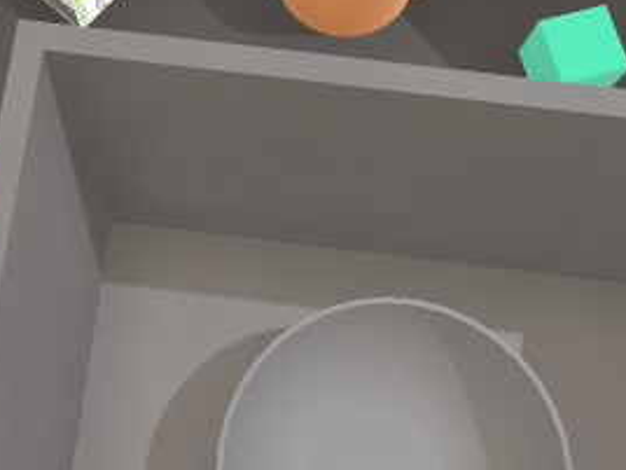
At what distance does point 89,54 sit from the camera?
322 mm

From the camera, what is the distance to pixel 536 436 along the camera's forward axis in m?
0.482

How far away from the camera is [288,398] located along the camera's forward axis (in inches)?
19.49

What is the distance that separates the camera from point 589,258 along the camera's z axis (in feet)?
1.664

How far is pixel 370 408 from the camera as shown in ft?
1.679

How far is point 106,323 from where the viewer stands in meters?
0.513
